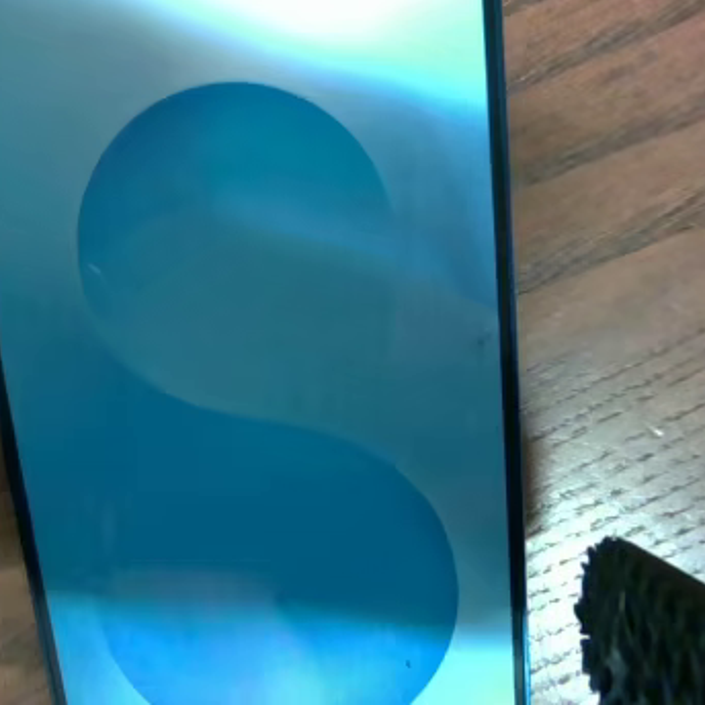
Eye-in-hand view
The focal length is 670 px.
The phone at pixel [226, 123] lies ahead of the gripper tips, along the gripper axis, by 23 mm.
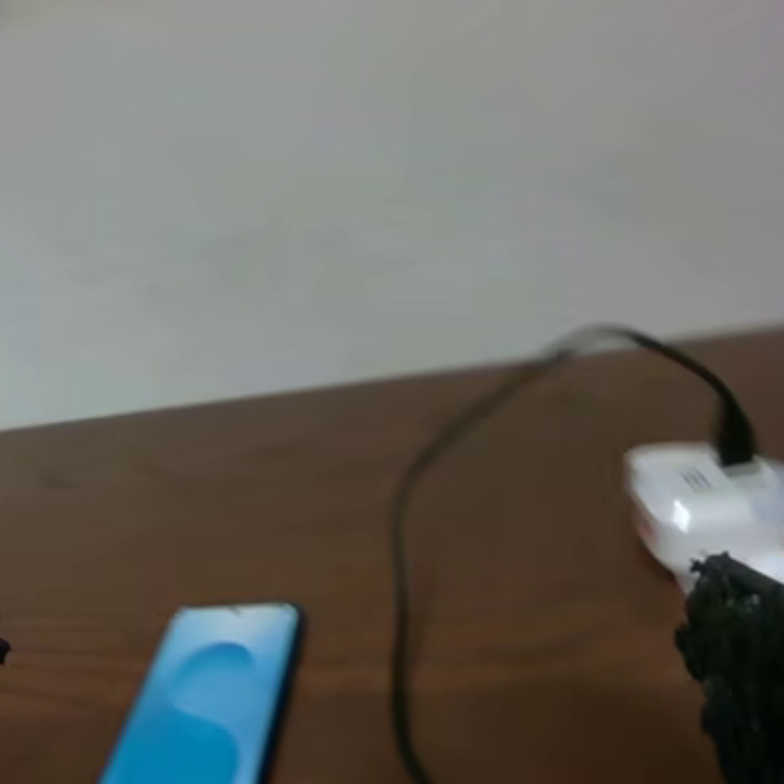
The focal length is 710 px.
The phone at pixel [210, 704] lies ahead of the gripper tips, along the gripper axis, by 163 mm.
